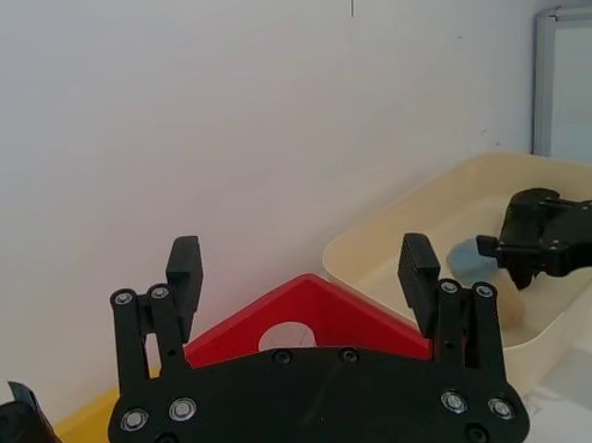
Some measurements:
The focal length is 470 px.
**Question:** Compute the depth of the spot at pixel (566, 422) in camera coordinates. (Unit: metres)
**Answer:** 0.388

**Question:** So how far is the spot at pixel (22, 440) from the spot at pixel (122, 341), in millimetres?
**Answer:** 200

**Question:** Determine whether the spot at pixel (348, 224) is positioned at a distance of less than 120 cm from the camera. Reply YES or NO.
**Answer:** YES

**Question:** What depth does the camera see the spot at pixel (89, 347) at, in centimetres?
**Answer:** 48.1

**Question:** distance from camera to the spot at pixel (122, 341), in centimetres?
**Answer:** 13.4

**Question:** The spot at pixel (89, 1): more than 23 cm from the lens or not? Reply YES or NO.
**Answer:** YES

